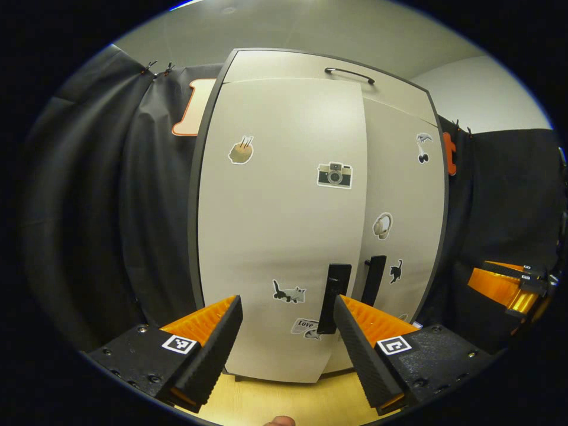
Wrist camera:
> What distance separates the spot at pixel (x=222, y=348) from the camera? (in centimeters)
8 centimeters
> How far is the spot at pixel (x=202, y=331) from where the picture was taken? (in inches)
3 inches
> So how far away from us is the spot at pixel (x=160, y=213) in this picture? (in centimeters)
57 centimeters
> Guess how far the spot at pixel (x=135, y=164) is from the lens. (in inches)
20 inches
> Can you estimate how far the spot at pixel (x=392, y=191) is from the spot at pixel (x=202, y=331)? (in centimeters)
35 centimeters
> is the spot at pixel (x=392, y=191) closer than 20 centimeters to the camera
no
